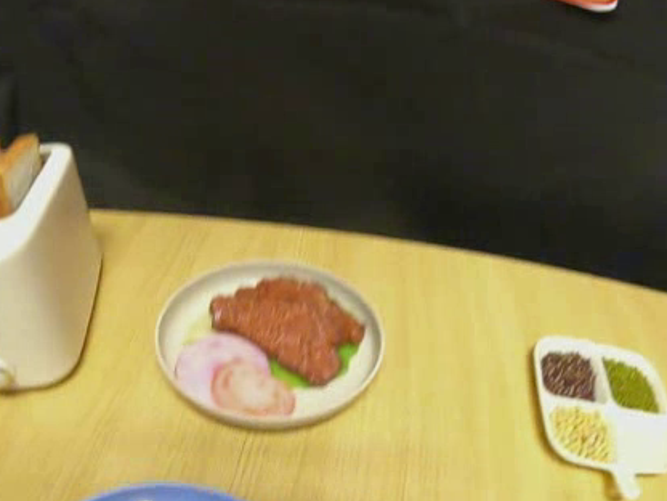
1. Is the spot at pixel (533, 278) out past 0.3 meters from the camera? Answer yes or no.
yes
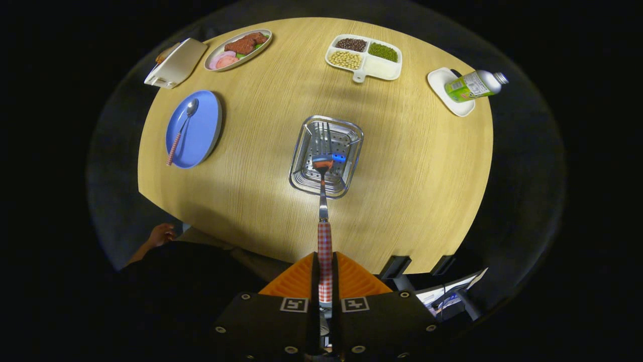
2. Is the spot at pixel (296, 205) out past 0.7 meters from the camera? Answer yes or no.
no
